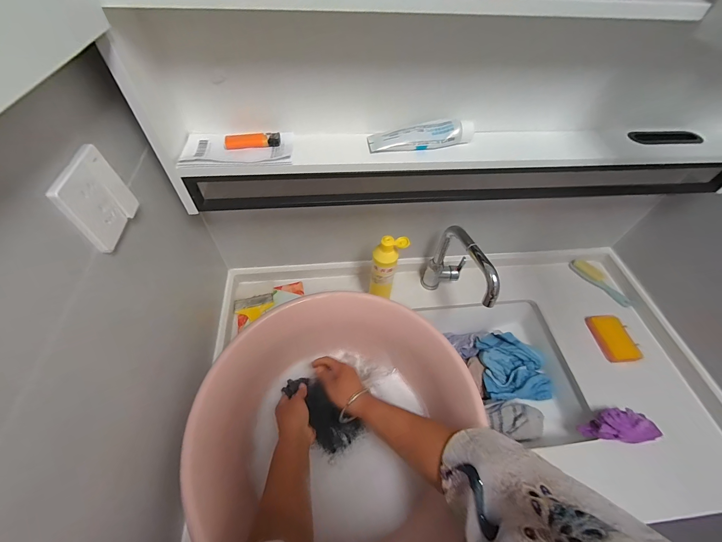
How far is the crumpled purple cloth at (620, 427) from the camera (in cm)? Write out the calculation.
Edge pixels: (581, 425), (662, 435)
Actual size ≈ 15.9 cm
Size in pixels = sqrt((662 - 581)^2 + (435 - 425)^2) = 82 px
Focal length ≈ 310 px
Depth = focal length * actual size / size in pixels = 310 * 15.9 / 82 = 60.1 cm
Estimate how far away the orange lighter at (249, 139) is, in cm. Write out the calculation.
Edge pixels: (224, 143), (280, 139)
Actual size ≈ 8.6 cm
Size in pixels = sqrt((280 - 224)^2 + (143 - 139)^2) = 56 px
Depth = focal length * actual size / size in pixels = 310 * 8.6 / 56 = 47.6 cm
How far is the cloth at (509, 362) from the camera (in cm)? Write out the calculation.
Edge pixels: (483, 380), (550, 380)
Actual size ≈ 16.4 cm
Size in pixels = 550 - 483 = 67 px
Depth = focal length * actual size / size in pixels = 310 * 16.4 / 67 = 75.9 cm
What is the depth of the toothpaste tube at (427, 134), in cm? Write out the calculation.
Edge pixels: (368, 144), (473, 130)
Actual size ≈ 16.8 cm
Size in pixels = sqrt((473 - 368)^2 + (144 - 130)^2) = 106 px
Depth = focal length * actual size / size in pixels = 310 * 16.8 / 106 = 49.1 cm
